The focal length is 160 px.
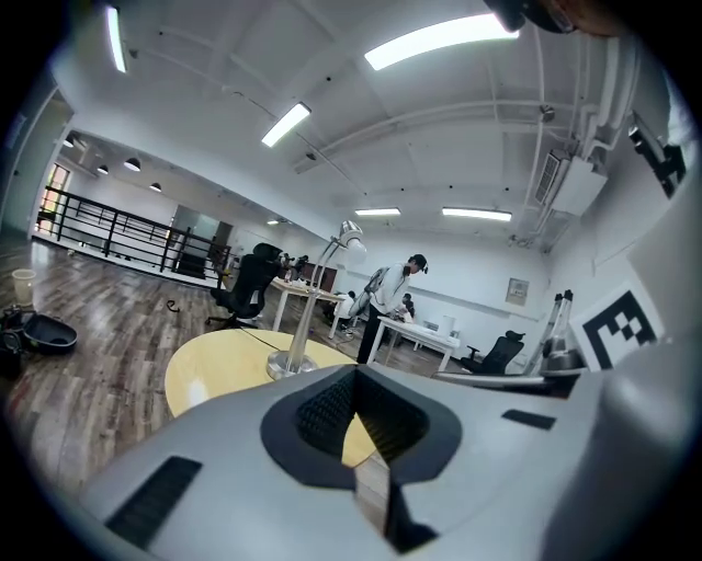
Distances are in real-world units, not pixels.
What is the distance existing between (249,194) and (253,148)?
1093mm

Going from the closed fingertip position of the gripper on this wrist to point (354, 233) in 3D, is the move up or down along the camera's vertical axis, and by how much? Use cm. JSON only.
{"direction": "up", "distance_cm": 17.4}

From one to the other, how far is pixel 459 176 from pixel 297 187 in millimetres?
3716

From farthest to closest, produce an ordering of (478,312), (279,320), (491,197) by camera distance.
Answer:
1. (478,312)
2. (491,197)
3. (279,320)

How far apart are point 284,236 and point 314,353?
5841 mm

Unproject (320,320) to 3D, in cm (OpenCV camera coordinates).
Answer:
(-77.2, 89.1, 376.2)

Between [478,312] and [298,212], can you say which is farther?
[298,212]

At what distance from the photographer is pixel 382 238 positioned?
16.378 ft

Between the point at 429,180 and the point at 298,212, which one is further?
the point at 298,212

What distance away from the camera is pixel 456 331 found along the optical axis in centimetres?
318.7

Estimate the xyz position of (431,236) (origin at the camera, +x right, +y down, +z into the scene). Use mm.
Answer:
(2065, -1236, 4096)

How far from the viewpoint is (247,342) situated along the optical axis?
499 mm

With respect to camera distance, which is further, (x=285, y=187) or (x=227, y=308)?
(x=285, y=187)

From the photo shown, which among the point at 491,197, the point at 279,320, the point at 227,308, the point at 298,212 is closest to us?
the point at 227,308

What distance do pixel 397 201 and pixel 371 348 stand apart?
3469mm

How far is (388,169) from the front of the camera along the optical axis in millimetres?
2919

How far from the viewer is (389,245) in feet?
15.698

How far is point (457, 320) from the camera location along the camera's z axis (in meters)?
3.400

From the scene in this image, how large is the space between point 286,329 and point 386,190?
3616mm

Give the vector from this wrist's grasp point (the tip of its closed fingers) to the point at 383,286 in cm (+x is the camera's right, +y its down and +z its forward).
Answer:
(34.4, -0.3, 185.7)

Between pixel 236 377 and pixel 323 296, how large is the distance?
2.136 m

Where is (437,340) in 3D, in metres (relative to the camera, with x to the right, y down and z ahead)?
(0.795, 0.556, 1.446)

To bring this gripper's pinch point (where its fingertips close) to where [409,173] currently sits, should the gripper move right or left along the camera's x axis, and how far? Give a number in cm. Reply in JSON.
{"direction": "right", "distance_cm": 108.4}

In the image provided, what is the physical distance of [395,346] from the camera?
11.321ft

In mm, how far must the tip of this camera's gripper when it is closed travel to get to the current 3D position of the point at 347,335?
3303

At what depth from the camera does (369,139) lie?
7.777 feet

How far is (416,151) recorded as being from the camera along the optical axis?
2.296 m
